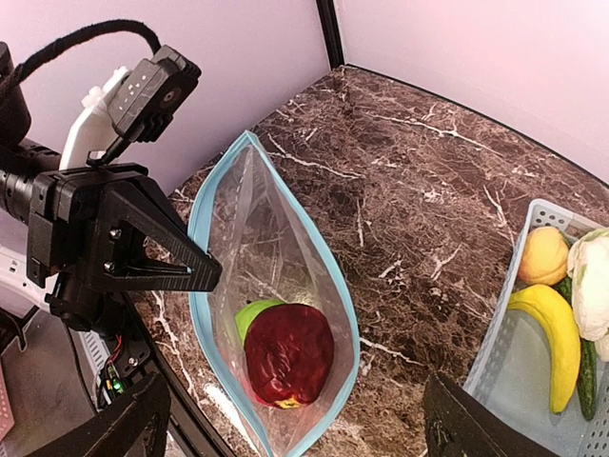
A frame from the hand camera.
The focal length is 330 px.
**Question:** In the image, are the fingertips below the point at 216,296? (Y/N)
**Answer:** Y

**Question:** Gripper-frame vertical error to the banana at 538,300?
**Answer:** down: 11.7 cm

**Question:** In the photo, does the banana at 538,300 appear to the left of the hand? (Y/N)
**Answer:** N

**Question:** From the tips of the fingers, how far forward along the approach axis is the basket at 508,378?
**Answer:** roughly 13.9 cm

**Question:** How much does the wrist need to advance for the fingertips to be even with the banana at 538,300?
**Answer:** roughly 17.4 cm

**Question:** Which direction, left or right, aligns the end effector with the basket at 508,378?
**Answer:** right

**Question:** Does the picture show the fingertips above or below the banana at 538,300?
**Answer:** below

